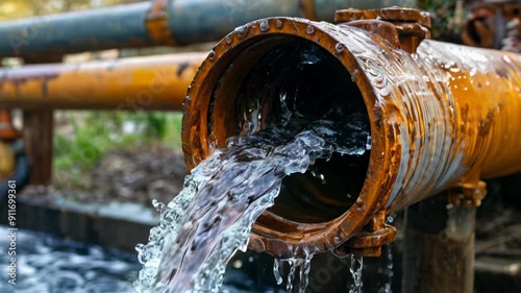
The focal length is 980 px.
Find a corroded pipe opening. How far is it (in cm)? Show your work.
Location: (261, 102)
Edge pixels: (246, 27), (336, 246)
Size in the image = sqrt((336 - 246)^2 + (246 - 27)^2) = 237 px
Real size: about 39.7 cm
Depth = focal length * real size / size in the image = 980 * 39.7 / 237 = 164.2 cm
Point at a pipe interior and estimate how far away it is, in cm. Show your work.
Location: (300, 102)
Edge pixels: (258, 40), (340, 215)
Size in the image = sqrt((340 - 258)^2 + (215 - 40)^2) = 193 px
Real size: about 33.6 cm
Depth = focal length * real size / size in the image = 980 * 33.6 / 193 = 170.6 cm
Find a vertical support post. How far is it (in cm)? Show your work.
Location: (40, 133)
Edge pixels: (39, 185), (41, 56)
Size in the image = sqrt((41 - 39)^2 + (185 - 56)^2) = 129 px
Real size: about 51.5 cm
Depth = focal length * real size / size in the image = 980 * 51.5 / 129 = 391.2 cm
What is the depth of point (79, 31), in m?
3.34
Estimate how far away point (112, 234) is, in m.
3.29
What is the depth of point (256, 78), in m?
1.69
